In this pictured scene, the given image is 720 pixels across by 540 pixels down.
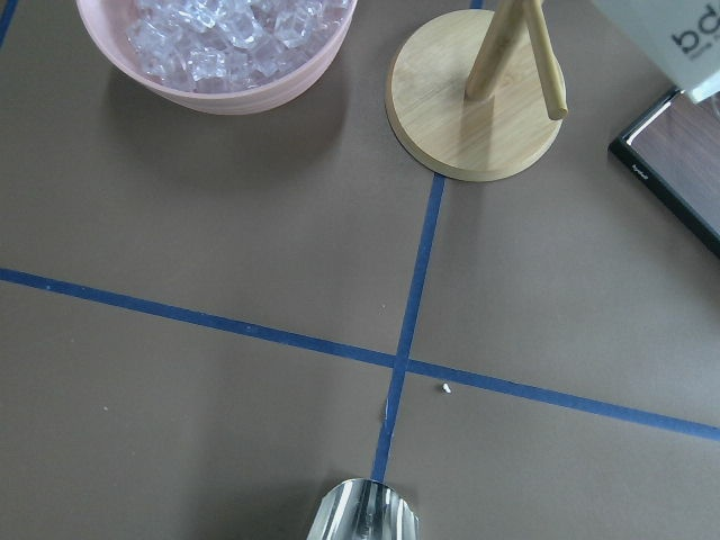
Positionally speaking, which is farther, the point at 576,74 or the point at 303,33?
the point at 576,74

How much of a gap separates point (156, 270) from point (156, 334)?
5.1 cm

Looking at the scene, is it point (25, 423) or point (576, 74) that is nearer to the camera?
point (25, 423)

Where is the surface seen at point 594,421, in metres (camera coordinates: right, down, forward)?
(0.179, 0.118, 0.400)

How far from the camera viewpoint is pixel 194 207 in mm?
428

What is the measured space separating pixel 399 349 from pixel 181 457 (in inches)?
7.29

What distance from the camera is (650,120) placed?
1.415 feet

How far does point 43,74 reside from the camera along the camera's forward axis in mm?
448

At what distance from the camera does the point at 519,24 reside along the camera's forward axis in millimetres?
329

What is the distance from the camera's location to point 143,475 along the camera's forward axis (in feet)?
1.29

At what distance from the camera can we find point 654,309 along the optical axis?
0.41 metres

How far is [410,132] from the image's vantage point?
426 millimetres

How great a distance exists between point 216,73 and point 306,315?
195 mm

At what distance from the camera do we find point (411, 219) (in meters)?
0.43

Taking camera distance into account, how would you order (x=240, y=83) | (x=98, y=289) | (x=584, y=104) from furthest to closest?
(x=584, y=104) → (x=98, y=289) → (x=240, y=83)

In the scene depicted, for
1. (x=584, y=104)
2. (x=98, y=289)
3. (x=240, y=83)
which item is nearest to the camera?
(x=240, y=83)

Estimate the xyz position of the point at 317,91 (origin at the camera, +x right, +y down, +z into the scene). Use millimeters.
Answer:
(-37, -151, 445)

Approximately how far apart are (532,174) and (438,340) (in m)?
0.16

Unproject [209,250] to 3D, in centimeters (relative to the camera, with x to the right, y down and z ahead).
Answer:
(-12.3, -1.5, 42.1)

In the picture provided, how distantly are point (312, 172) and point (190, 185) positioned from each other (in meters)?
0.10

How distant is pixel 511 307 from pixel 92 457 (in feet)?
1.12

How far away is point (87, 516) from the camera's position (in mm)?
387

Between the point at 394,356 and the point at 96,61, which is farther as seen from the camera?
the point at 96,61
